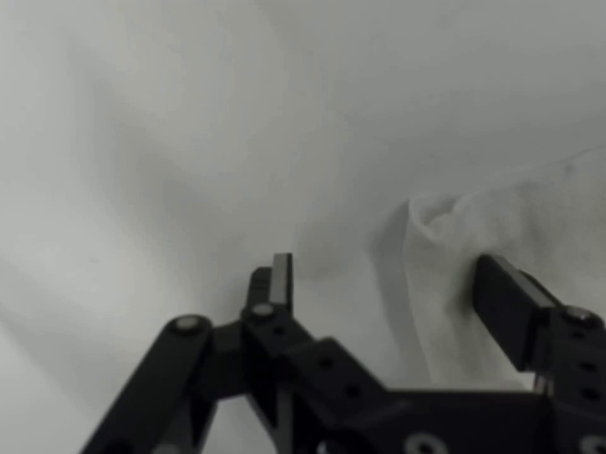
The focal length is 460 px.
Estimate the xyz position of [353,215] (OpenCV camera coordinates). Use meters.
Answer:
(0.018, -0.004, 0.169)

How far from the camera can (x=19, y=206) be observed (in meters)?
0.177

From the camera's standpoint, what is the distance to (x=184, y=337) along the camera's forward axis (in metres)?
0.108

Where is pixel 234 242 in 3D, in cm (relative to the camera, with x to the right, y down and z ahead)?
(-2.6, 0.6, 17.5)

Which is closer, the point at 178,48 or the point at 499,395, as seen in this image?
the point at 499,395

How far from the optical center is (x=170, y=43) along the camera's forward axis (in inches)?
6.15

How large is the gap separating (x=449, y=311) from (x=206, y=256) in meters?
0.093

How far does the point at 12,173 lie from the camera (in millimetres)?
173

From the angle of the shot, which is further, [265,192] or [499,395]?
[265,192]

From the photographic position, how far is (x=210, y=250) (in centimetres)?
17.6

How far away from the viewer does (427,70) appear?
0.503 ft

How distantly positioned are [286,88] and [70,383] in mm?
155

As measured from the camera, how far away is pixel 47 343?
194 millimetres

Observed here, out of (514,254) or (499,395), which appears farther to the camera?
(514,254)

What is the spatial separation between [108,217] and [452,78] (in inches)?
5.25

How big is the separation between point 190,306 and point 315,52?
10.7 centimetres

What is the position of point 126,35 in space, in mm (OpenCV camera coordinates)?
(-60, -65, 157)

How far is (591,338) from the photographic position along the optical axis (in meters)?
0.113

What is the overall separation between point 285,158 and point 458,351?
9.6 centimetres

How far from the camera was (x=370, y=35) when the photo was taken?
0.152 metres

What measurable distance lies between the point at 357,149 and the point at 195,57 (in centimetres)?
6.4
